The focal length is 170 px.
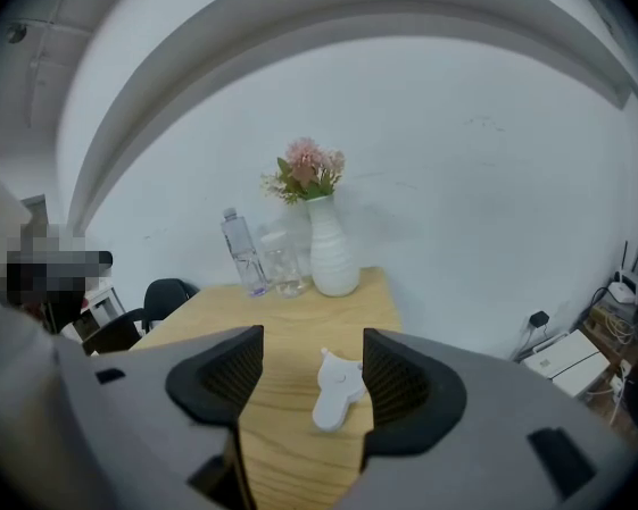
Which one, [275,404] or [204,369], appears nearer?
[204,369]

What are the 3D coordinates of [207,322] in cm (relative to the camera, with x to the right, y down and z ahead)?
(-26.1, 16.1, 34.8)

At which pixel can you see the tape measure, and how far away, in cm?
(338, 391), 15.2 cm

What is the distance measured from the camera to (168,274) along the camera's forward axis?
601 mm

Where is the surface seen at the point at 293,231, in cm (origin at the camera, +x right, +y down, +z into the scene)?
(-6.4, -6.1, 43.4)

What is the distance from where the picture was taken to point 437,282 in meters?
0.407

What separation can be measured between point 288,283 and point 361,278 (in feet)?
0.546

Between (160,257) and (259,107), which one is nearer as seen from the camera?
(259,107)

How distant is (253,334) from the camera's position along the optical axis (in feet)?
0.279

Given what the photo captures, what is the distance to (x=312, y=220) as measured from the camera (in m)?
0.314

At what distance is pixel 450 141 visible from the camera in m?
0.290

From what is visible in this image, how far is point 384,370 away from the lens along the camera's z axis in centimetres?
7.0

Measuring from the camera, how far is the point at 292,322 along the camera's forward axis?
11.96 inches

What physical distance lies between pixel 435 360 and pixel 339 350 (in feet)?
0.639

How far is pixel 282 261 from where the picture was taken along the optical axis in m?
0.353

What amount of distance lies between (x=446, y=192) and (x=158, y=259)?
3.445 ft

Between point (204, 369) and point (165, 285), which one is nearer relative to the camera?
point (204, 369)

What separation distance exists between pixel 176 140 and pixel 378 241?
702mm
